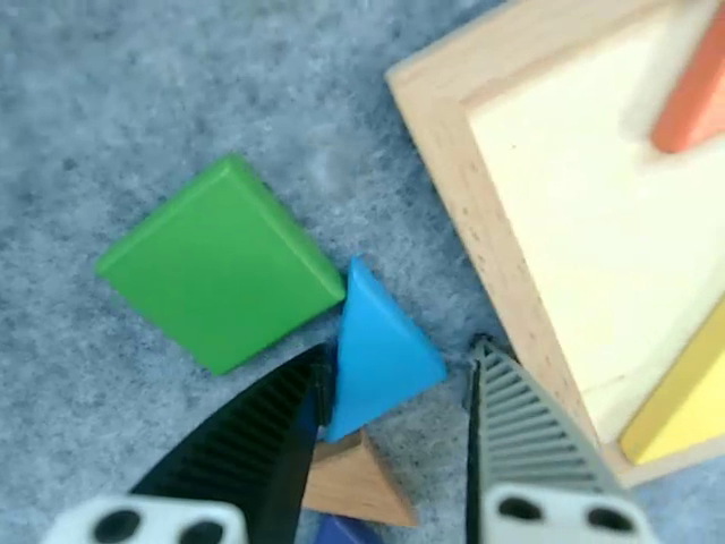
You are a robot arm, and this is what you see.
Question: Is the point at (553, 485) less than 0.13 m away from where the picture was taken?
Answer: Yes

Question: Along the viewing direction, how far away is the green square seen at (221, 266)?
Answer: The camera is 0.095 m from the green square seen at (221, 266).

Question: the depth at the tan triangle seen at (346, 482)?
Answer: That's 0.126 m.

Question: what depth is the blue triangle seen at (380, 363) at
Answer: I'd say 0.109 m.

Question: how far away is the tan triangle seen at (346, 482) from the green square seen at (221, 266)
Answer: Around 0.065 m.

